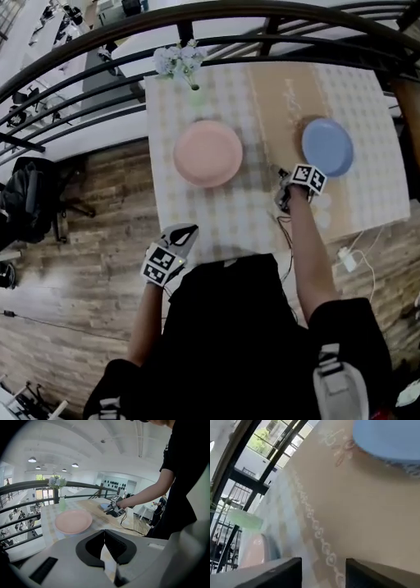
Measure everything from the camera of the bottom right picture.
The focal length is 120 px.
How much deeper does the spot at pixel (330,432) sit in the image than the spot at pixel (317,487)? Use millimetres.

About 74 millimetres

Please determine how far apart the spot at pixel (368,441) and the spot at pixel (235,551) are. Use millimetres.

About 4243 millimetres

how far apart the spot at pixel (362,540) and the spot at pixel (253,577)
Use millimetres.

About 124 millimetres

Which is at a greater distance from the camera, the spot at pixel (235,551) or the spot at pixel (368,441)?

The spot at pixel (235,551)

